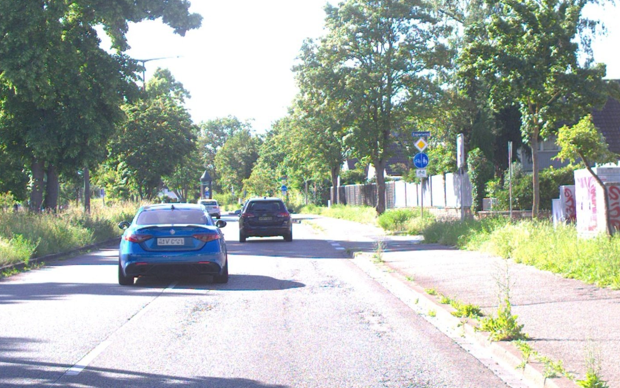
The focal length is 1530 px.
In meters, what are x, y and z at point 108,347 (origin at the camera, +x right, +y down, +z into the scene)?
(-2.03, 1.54, 15.40)

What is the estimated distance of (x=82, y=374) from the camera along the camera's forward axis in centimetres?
1304

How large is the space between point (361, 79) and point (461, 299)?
4799 cm

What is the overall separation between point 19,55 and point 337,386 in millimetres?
36777

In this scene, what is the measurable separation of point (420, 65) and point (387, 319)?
49.2 meters

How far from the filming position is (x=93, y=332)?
1730cm

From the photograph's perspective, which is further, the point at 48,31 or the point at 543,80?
the point at 48,31

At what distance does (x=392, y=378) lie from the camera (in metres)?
12.9

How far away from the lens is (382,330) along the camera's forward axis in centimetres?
1745

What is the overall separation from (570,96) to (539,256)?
5767mm

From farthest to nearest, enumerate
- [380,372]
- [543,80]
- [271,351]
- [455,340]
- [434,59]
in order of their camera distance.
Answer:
[434,59], [543,80], [455,340], [271,351], [380,372]

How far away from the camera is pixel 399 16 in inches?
2722

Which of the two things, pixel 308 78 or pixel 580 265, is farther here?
pixel 308 78

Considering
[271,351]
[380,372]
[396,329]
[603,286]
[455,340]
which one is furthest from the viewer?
[603,286]

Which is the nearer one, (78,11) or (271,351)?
(271,351)

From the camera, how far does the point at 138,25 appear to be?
57.2 meters

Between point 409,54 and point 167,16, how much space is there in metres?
19.3

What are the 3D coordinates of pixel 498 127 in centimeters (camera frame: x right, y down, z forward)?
(822, -287, 6699)

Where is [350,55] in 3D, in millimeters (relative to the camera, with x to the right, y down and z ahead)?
(1945, -6499, 72644)

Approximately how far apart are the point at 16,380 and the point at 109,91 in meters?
37.4

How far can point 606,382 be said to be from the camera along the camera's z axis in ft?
35.1

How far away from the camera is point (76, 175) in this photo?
50.4m

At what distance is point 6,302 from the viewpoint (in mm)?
22744
